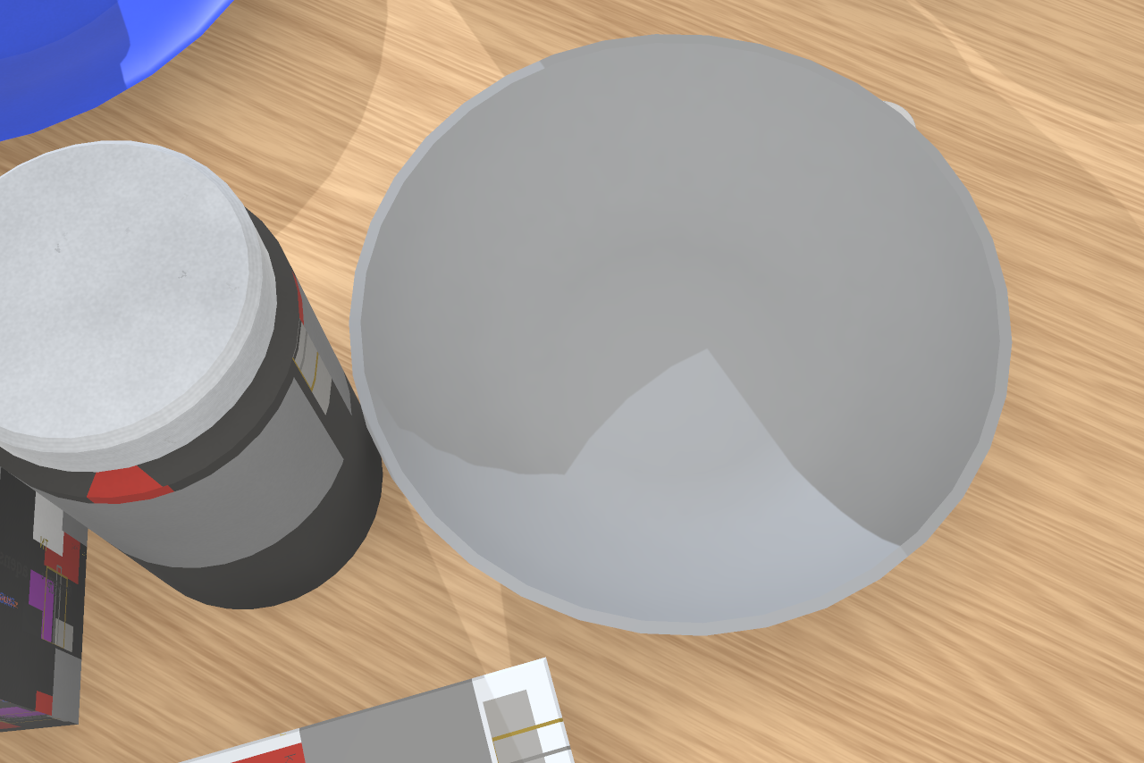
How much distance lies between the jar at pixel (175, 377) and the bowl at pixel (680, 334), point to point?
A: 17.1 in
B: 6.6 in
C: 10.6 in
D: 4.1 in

B

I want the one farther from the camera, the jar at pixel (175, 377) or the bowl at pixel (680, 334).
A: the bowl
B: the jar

A

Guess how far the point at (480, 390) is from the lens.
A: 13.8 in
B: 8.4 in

A

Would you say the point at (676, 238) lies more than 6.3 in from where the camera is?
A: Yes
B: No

A

